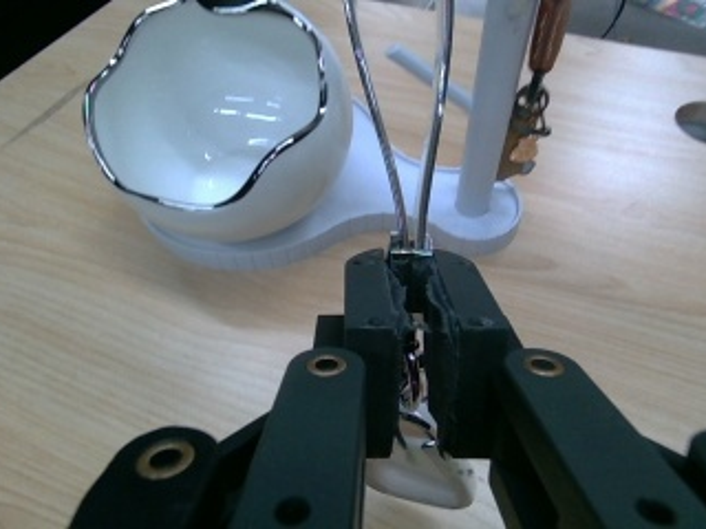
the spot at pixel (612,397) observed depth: 22.5 centimetres
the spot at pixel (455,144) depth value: 33.2 centimetres
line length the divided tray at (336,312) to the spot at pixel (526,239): Can't see any divided tray
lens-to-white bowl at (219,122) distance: 29.2 centimetres
